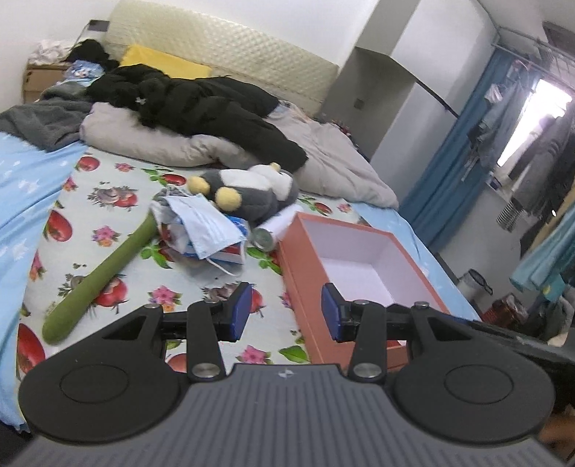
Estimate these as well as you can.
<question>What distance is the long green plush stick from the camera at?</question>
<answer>The long green plush stick sits about 0.357 m away.</answer>
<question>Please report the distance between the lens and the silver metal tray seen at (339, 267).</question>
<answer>I can't find the silver metal tray in this picture.</answer>
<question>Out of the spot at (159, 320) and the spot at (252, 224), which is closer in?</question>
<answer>Should be the spot at (159, 320).</answer>
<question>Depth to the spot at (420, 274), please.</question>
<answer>0.599 m.</answer>
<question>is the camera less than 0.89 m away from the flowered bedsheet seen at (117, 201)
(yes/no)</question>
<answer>Yes.</answer>
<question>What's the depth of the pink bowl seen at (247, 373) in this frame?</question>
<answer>I can't tell, because I don't see any pink bowl.</answer>
